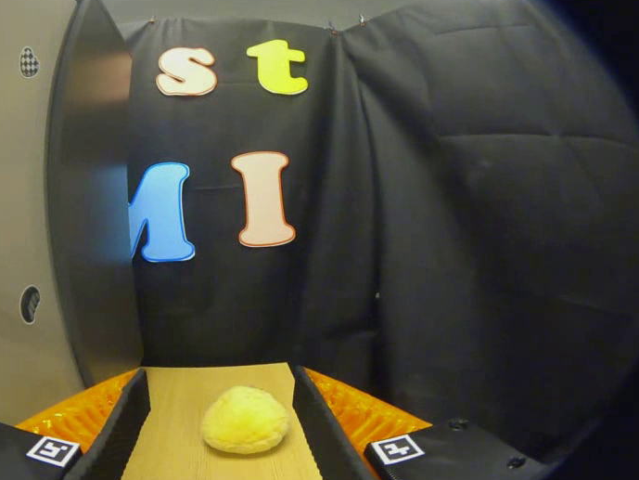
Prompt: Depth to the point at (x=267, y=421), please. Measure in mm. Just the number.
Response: 396

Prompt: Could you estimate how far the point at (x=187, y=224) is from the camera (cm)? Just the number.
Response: 71.6

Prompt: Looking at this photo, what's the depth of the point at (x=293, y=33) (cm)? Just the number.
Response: 88.5

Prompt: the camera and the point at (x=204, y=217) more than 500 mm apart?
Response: yes

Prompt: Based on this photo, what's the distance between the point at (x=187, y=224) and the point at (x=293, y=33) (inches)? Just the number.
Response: 36.1

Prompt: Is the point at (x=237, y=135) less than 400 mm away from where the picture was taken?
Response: no

